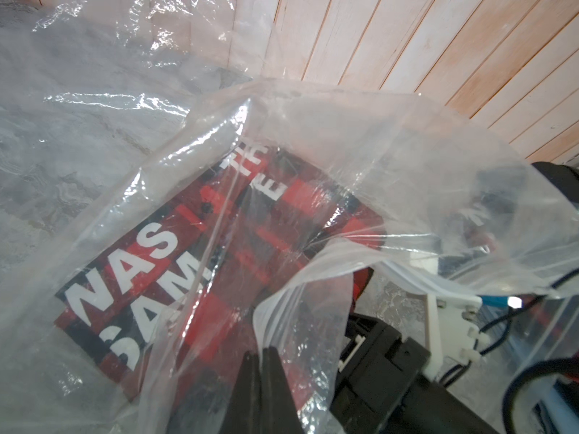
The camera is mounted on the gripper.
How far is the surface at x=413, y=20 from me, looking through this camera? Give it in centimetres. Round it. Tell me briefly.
Seen from the camera, the surface at x=413, y=20 lies at a depth of 40 centimetres.
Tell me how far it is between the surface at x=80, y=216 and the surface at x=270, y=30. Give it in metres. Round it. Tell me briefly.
The surface at x=80, y=216 and the surface at x=270, y=30 sit about 0.38 metres from each other.
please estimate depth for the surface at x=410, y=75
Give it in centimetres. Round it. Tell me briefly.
In camera coordinates, the surface at x=410, y=75 has a depth of 46 centimetres.
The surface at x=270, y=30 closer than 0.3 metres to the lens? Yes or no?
No.
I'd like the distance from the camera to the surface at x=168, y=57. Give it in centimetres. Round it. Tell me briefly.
The estimated depth of the surface at x=168, y=57 from the camera is 38 centimetres.
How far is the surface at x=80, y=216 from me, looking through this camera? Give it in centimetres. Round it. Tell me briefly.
The surface at x=80, y=216 sits 22 centimetres from the camera.
